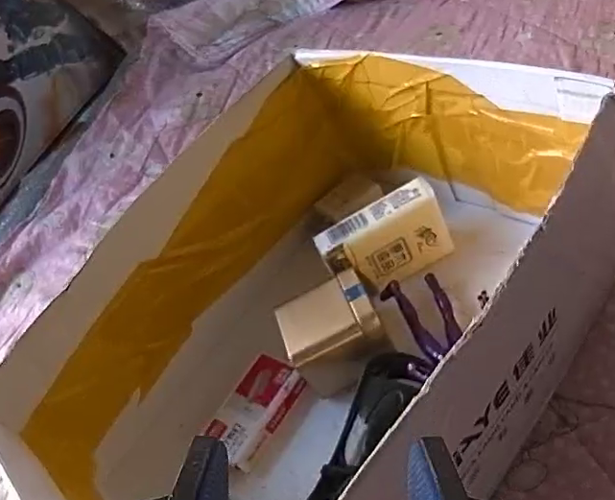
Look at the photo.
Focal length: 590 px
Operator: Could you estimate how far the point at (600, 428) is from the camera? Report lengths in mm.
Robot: The point at (600, 428) appears at a camera distance of 255 mm.
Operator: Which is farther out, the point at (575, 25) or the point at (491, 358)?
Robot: Of the point at (575, 25) and the point at (491, 358), the one farther from the camera is the point at (575, 25).
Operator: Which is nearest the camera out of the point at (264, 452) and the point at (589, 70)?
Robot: Of the point at (589, 70) and the point at (264, 452), the one nearer the lens is the point at (264, 452).
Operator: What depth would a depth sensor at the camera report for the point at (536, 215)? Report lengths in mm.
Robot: The distance from the camera to the point at (536, 215) is 349 mm.
